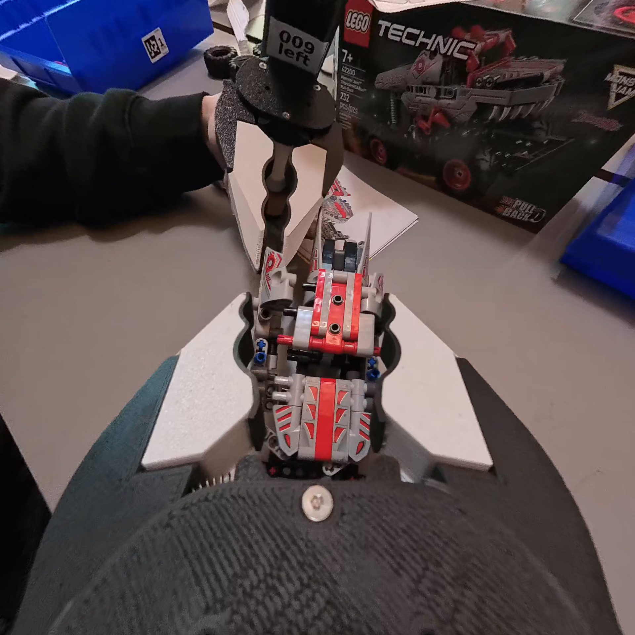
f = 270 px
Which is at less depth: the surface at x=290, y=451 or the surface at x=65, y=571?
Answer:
surface at x=65, y=571
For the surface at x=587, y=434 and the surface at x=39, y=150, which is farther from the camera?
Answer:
surface at x=39, y=150
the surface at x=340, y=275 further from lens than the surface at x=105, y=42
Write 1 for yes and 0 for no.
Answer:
0
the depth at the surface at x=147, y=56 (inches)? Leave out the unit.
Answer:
16.5
